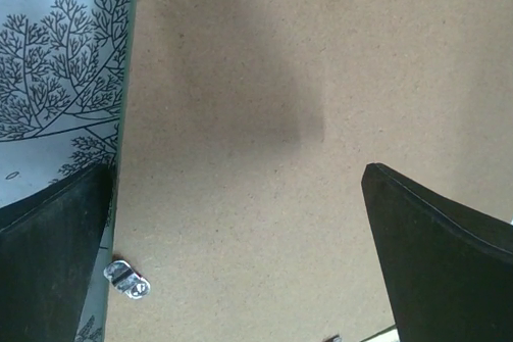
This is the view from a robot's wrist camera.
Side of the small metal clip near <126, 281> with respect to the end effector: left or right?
left
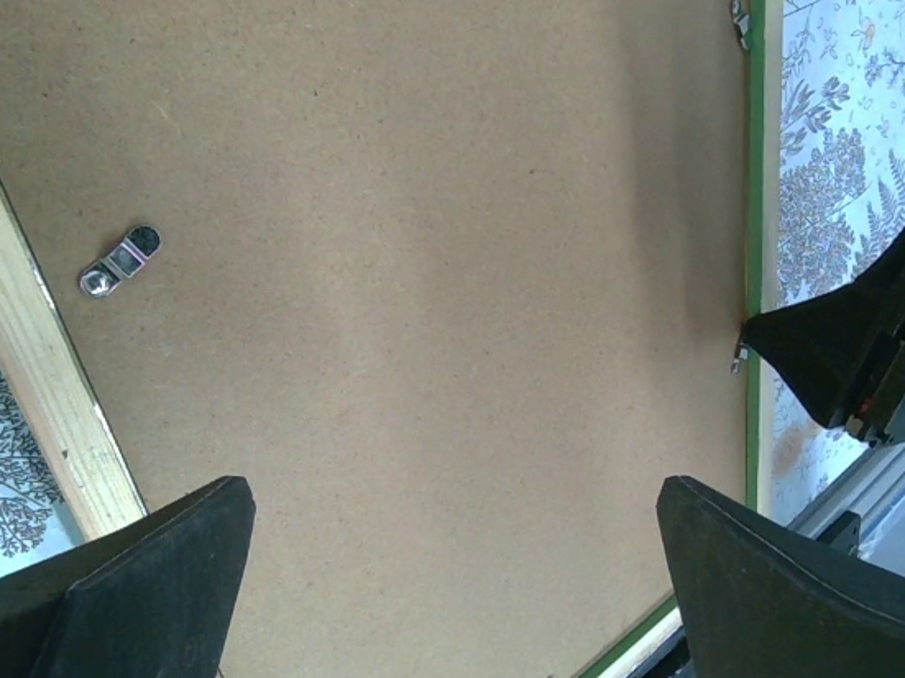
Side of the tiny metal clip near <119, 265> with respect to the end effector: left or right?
left
